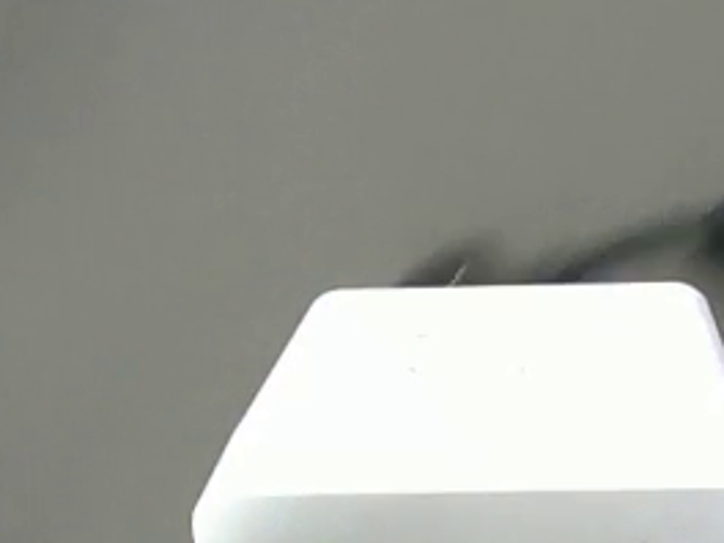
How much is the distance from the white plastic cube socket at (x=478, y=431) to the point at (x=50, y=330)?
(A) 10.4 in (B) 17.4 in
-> A
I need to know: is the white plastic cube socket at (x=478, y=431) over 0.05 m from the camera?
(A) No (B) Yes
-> B
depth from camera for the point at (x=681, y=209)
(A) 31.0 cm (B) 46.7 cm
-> A
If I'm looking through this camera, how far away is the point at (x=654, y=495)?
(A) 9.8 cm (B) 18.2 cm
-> A
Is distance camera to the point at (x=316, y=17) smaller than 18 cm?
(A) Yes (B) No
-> B
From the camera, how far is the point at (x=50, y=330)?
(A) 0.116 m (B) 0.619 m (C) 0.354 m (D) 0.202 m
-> C
